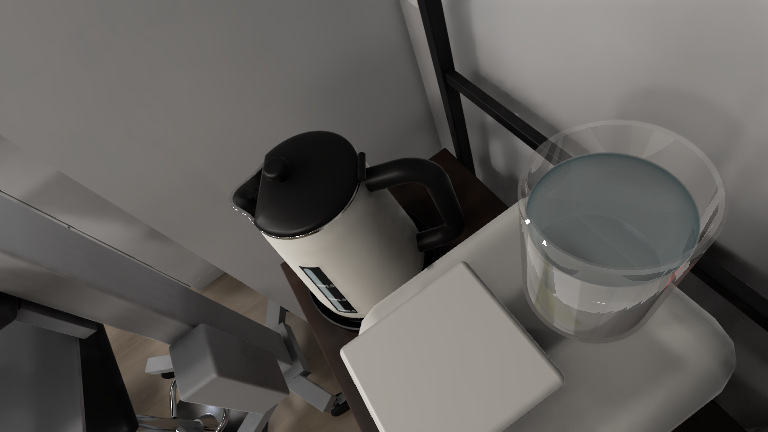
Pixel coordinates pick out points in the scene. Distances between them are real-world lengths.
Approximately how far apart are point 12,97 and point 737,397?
0.81 meters

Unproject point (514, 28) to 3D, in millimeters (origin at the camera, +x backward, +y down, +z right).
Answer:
(-369, -172, 119)

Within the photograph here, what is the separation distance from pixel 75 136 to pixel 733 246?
64.1 centimetres

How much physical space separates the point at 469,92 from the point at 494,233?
203 mm

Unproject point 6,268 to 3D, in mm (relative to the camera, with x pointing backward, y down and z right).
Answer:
(-559, 73, -524)

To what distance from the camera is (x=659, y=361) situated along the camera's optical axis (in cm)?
22.5

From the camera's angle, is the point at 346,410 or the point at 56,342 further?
the point at 346,410

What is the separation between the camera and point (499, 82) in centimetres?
45.3

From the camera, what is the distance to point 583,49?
31.1 cm

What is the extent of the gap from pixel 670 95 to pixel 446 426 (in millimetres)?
254

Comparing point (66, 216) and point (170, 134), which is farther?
point (66, 216)

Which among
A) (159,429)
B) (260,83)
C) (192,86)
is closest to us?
(192,86)

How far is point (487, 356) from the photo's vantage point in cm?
20.2

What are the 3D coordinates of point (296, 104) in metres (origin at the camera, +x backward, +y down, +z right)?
(-0.575, -0.159, -0.125)

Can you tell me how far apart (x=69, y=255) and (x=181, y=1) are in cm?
46.8

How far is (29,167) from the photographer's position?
1.03 meters

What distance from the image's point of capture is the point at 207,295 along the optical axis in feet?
5.30

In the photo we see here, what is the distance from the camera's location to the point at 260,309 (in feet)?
4.95

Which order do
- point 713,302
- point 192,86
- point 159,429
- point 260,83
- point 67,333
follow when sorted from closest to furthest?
point 713,302, point 192,86, point 260,83, point 67,333, point 159,429

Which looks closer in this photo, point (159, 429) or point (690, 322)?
point (690, 322)

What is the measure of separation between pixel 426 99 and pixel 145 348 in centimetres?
152.0

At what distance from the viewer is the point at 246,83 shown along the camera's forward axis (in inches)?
20.37

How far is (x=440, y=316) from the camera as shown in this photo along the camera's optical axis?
219 millimetres
